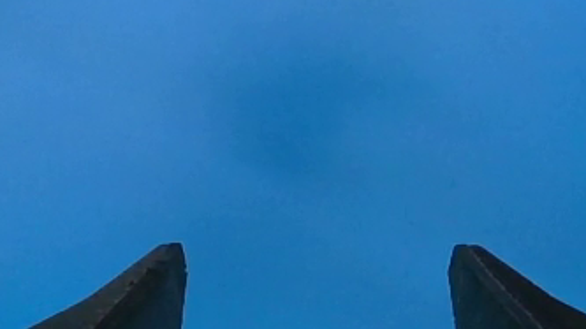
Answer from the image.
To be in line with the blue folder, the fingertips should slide 7 mm right.
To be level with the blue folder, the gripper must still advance 107 mm.
